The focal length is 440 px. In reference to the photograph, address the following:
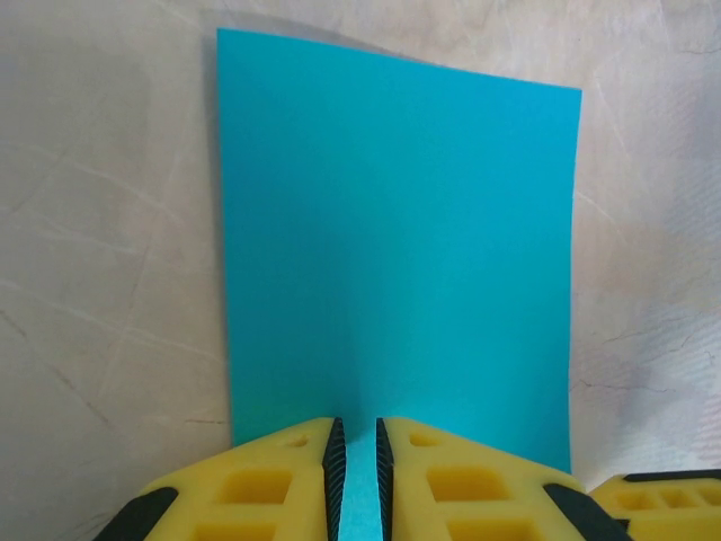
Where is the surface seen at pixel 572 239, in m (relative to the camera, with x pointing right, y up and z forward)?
(0.064, 0.010, 0.129)

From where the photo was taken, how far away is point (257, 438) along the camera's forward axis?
8.2cm

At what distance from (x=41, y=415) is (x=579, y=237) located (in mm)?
134

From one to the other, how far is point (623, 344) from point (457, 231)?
0.366ft

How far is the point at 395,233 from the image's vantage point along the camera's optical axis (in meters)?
0.089

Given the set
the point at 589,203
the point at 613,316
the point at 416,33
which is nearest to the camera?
the point at 416,33

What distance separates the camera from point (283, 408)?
8.3cm

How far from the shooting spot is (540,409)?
138mm

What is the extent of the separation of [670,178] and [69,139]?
0.180 metres

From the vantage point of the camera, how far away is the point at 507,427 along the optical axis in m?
0.129

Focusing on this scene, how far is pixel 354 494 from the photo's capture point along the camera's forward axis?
9.9 cm

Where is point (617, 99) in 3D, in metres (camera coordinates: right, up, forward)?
(0.075, 0.049, 0.125)

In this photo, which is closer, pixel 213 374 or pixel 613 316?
pixel 213 374

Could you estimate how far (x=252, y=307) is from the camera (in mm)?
75

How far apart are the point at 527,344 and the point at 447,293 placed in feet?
0.132

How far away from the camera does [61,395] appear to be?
6.2 cm

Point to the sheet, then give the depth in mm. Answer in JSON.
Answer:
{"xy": [400, 248], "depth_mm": 90}

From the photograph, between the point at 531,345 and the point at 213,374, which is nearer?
the point at 213,374
